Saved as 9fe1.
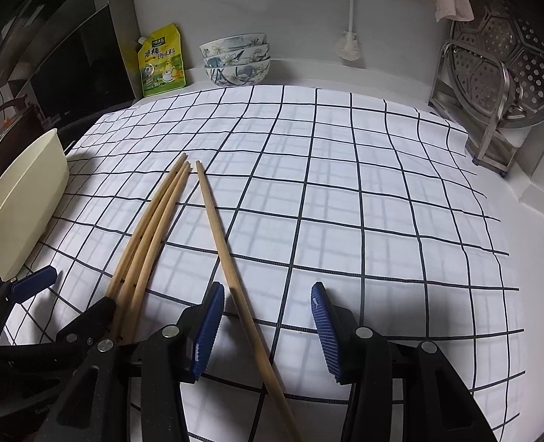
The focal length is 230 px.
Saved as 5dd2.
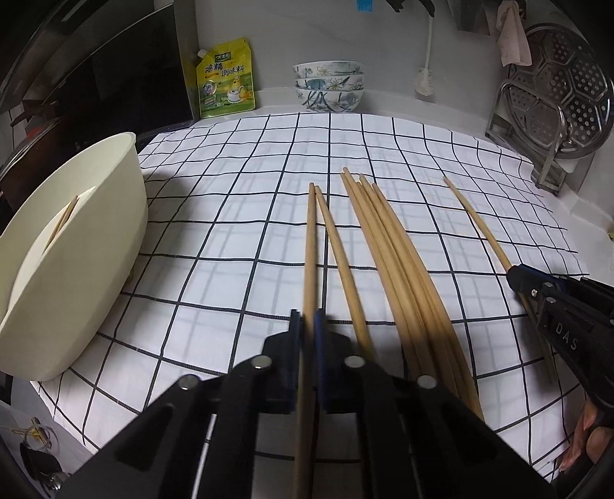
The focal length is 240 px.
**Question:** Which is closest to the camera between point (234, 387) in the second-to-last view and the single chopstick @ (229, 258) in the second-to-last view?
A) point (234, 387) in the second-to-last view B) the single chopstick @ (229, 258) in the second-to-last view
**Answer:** A) point (234, 387) in the second-to-last view

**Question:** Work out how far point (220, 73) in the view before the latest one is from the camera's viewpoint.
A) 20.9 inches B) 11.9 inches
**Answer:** B) 11.9 inches

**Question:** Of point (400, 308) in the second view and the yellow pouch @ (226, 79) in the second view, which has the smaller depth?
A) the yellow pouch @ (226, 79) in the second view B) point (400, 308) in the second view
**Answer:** B) point (400, 308) in the second view

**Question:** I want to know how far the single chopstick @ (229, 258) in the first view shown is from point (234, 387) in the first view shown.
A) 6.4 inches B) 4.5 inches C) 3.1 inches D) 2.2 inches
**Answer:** C) 3.1 inches

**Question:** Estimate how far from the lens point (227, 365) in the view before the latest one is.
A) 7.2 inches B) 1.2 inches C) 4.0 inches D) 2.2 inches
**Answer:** C) 4.0 inches

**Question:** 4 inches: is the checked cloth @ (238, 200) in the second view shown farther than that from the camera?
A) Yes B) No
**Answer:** A) Yes

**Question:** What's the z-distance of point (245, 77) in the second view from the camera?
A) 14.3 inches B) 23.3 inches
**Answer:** A) 14.3 inches

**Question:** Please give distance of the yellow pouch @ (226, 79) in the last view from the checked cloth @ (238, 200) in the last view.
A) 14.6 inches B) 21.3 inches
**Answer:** A) 14.6 inches

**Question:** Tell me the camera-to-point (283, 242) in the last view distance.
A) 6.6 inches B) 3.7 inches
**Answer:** A) 6.6 inches

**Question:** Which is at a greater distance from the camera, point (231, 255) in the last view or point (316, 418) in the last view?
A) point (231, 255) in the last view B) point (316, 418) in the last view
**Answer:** A) point (231, 255) in the last view

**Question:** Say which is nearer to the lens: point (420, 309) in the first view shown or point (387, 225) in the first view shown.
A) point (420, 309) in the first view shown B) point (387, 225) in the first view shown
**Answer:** A) point (420, 309) in the first view shown

